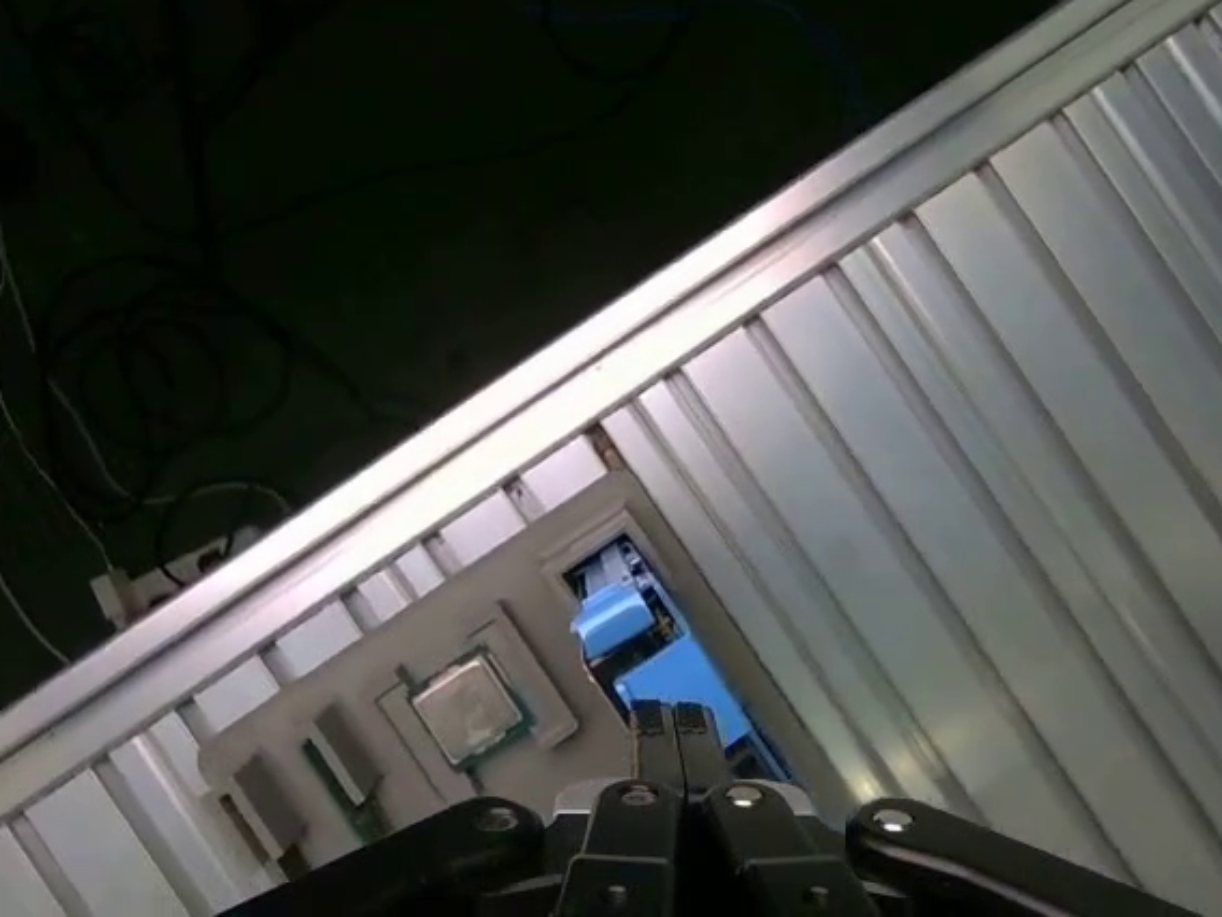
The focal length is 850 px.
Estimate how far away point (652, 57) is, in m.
1.208
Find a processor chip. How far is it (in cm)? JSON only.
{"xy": [465, 707], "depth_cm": 32.6}
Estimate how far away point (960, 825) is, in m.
0.108
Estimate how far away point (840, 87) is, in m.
1.220
